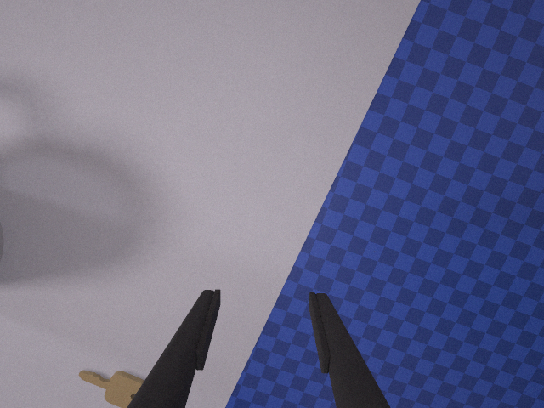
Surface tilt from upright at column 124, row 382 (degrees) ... 90
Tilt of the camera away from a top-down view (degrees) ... 10
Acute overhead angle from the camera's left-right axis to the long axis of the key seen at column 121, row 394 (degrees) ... 24
